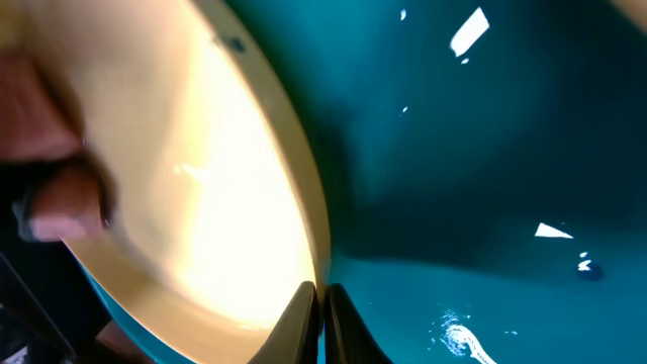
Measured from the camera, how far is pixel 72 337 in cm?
22.8

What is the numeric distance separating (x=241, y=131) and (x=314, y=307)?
0.055 m

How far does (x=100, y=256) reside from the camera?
0.171 m

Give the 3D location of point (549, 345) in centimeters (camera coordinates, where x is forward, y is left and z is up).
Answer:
(8.6, -6.0, -4.3)

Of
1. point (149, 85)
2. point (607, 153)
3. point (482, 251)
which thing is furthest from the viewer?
point (149, 85)

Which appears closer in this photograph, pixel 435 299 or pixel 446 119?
pixel 446 119

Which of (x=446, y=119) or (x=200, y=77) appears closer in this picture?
(x=446, y=119)

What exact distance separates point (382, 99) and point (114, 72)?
101 millimetres

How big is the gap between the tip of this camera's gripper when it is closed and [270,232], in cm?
3.0

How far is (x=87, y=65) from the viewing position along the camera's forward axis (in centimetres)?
12.4

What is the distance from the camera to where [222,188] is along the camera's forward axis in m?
0.118

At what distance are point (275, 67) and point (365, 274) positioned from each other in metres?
0.069

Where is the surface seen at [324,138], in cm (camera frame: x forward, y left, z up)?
(9.1, -0.1, 1.2)

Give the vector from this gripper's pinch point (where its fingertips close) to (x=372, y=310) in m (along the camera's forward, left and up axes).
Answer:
(0.018, -0.018, -0.010)

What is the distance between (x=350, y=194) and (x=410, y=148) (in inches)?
0.93

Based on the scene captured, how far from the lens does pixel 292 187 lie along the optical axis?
90mm

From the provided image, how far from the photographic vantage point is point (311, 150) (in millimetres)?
95

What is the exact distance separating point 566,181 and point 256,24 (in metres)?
0.082

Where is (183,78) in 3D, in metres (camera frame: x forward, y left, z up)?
(0.103, 0.043, 0.032)

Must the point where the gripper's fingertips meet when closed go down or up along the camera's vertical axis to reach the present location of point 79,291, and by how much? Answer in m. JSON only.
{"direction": "down", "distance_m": 0.044}

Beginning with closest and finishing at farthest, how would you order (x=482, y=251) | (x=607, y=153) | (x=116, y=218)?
1. (x=607, y=153)
2. (x=482, y=251)
3. (x=116, y=218)

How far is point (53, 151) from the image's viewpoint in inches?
5.71

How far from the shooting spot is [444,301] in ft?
0.315

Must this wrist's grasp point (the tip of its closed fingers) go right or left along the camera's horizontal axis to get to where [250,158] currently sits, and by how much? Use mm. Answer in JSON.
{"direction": "left", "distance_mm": 22}

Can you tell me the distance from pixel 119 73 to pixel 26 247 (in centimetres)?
15.7

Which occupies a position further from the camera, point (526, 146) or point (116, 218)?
point (116, 218)

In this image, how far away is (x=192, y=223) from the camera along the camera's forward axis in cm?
13.8
